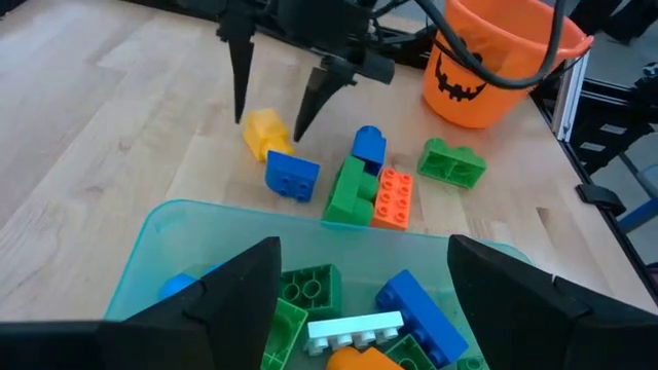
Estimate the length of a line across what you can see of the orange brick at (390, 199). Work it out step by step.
Actual size ≈ 3.1 cm
Edges: (377, 197), (410, 203)
Size in the image = √((410 − 377)² + (203 − 197)²) = 34 px
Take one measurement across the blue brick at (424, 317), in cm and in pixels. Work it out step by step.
Actual size ≈ 2.6 cm
Edges: (410, 332), (436, 306)
Size in the image = √((436 − 410)² + (332 − 306)²) = 37 px
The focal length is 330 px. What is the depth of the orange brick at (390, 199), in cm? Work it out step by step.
Distance = focal length × actual size ÷ size in the image = 330 × 3.1 ÷ 34 = 30.1 cm
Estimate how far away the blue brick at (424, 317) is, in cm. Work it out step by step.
Distance = focal length × actual size ÷ size in the image = 330 × 2.6 ÷ 37 = 23.2 cm
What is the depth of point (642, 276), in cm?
33.9
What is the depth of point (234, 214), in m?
0.21
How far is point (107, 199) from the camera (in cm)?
26.5
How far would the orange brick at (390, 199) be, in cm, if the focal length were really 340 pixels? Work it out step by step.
Distance = focal length × actual size ÷ size in the image = 340 × 3.1 ÷ 34 = 31.0 cm
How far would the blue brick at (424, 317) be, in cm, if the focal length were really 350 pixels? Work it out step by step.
Distance = focal length × actual size ÷ size in the image = 350 × 2.6 ÷ 37 = 24.6 cm
